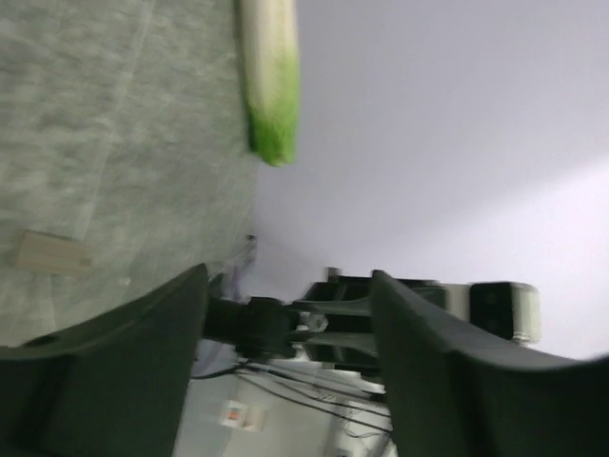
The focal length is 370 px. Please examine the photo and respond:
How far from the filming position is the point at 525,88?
0.656m

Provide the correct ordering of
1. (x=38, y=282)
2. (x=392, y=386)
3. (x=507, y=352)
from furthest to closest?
(x=38, y=282) > (x=392, y=386) > (x=507, y=352)

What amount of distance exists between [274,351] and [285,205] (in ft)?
1.191

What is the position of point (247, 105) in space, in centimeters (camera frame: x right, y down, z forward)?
(-8.8, -20.0, 59.2)

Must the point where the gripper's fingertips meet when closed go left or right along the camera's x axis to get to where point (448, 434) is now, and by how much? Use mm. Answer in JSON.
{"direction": "right", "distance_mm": 33}

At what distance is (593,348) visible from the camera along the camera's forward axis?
29.43 inches

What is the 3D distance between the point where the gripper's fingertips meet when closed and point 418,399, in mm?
75

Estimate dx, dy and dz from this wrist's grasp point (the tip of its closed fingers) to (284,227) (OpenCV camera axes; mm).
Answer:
(-33, -26, 652)

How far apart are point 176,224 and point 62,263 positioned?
0.182 meters

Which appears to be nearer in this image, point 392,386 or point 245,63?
point 392,386

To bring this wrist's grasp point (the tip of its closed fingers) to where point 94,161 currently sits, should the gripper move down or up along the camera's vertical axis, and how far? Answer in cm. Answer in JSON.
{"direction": "up", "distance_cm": 7.0}

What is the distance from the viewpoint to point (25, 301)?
239 millimetres

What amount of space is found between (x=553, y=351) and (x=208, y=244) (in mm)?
730

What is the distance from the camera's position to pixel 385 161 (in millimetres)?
730

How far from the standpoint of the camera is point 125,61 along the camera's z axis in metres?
0.288

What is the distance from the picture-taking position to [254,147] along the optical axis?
0.672 meters

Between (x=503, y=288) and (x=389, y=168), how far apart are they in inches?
19.57

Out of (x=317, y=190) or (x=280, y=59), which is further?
(x=317, y=190)

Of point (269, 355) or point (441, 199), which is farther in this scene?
point (441, 199)

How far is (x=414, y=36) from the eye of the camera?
670 mm

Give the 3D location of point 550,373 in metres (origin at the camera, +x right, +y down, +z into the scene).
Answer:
(0.029, 0.017, 0.043)

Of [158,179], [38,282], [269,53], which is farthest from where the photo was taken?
[269,53]

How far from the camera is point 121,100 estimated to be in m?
0.292

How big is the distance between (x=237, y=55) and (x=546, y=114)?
1.793 feet

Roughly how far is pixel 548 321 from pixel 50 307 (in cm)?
84.6

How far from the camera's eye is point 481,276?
2.466 feet

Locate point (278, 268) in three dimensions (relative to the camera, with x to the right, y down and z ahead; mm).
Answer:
(-55, 85, 831)
